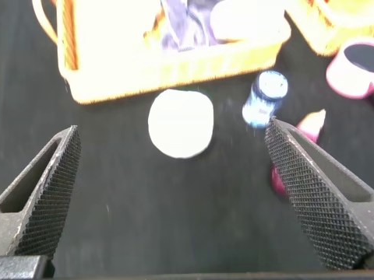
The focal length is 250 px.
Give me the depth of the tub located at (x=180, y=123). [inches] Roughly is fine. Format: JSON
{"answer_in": 16}
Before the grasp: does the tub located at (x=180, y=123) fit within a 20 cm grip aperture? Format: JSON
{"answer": true}
